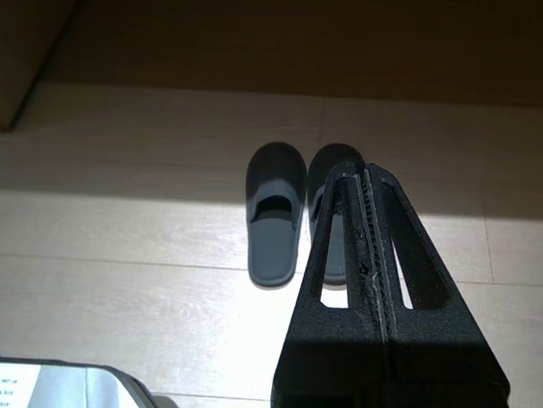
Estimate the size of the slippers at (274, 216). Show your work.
Physical size ≈ 27.3 cm
Edge pixels: (272, 288), (278, 141)
Apparent size = √((278 - 272)² + (288 - 141)²) = 147 px
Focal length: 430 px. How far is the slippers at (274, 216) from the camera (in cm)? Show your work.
Distance = focal length × physical size / apparent size = 430 × 27.3 / 147 = 79.9 cm
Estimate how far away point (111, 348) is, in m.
0.663
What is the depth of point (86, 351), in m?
0.660
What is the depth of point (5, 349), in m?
0.655
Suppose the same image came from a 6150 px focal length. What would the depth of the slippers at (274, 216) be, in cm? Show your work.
Distance = focal length × physical size / apparent size = 6150 × 27.3 / 147 = 1142.1 cm
